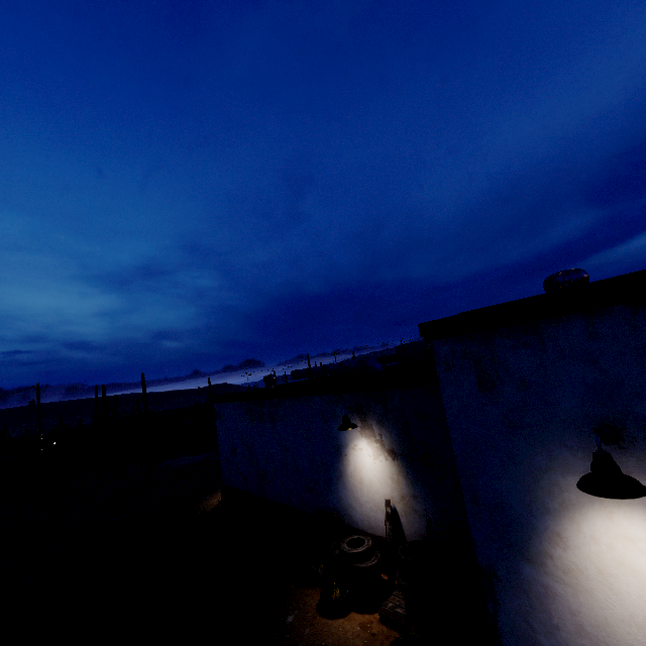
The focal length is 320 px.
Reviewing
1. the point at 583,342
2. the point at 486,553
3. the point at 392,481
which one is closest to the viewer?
the point at 583,342

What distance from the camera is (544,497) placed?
3.50m

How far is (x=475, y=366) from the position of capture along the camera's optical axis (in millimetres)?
3992

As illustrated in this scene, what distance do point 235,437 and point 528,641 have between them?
33.0ft

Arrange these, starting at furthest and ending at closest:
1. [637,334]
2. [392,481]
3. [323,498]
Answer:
[323,498], [392,481], [637,334]

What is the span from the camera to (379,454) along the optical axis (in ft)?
23.4

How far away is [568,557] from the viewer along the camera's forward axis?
336 centimetres

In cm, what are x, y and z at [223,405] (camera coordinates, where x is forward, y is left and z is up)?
(1268, 390, -323)

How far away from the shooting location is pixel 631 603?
301 cm

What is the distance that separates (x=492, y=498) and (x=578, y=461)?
1.09m

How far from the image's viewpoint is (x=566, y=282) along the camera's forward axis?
5.07m

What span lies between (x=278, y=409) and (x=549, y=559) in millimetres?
7513

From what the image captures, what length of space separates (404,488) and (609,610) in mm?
3770

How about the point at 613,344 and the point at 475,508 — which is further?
the point at 475,508

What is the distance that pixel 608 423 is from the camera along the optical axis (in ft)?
10.2

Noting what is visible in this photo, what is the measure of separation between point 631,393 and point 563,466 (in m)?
0.99

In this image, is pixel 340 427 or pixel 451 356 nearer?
pixel 451 356

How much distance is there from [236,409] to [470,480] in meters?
9.38

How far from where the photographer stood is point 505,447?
377 cm

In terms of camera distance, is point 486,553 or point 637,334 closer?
point 637,334

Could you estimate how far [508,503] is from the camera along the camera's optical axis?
377 centimetres

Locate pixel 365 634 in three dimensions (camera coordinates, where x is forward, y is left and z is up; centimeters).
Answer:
(565, -75, -545)

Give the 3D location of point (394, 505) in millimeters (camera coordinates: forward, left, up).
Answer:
(6879, -1516, -3880)
